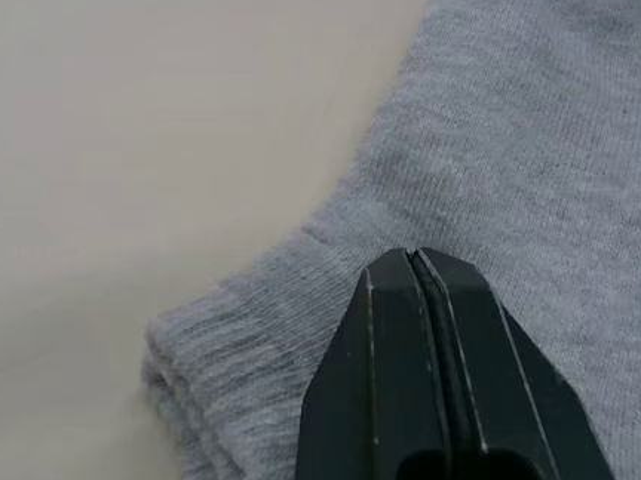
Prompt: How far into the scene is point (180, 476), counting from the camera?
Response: 8.4 centimetres

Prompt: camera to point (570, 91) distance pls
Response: 12.7 centimetres

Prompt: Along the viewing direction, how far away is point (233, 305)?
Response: 8.8 centimetres

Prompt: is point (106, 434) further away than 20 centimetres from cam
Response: No

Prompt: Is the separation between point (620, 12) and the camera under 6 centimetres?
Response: No

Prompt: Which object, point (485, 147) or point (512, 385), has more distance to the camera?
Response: Point (485, 147)

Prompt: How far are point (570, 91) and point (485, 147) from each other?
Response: 3.3 centimetres

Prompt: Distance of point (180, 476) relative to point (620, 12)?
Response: 14.7 centimetres

